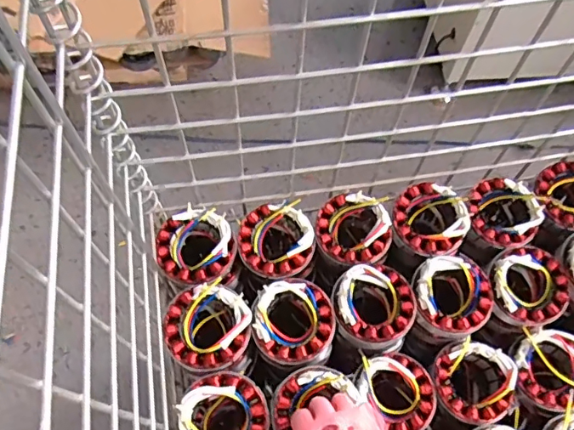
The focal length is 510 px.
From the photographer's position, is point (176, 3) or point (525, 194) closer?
point (525, 194)

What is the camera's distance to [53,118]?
0.299m

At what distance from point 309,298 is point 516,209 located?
28.6 cm

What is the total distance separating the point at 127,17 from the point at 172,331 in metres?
0.710

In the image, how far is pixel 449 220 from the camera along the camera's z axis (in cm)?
61.3

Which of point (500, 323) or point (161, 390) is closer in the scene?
point (161, 390)

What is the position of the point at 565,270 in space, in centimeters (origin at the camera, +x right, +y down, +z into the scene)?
(31.3, 6.3, 57.3)

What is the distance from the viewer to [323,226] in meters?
0.578

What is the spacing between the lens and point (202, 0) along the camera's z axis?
1.029 metres

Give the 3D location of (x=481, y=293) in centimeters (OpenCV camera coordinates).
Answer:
(21.3, 8.6, 55.7)

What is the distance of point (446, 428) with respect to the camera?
1.902 ft

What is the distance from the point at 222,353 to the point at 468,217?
0.305 m

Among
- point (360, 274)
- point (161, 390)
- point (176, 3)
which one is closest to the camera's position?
point (161, 390)

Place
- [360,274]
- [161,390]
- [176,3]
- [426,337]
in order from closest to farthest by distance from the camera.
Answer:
[161,390]
[360,274]
[426,337]
[176,3]

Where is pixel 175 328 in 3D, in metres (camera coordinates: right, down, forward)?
(-0.112, 0.114, 0.510)

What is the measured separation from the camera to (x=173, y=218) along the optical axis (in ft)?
1.805

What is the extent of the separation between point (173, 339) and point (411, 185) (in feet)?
1.046

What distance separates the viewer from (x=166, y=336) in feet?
1.653

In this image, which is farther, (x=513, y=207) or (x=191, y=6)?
(x=191, y=6)

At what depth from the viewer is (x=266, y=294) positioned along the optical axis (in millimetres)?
523

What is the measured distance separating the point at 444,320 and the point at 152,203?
0.338m

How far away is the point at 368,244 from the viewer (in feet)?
1.861

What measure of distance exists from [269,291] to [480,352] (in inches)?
9.60
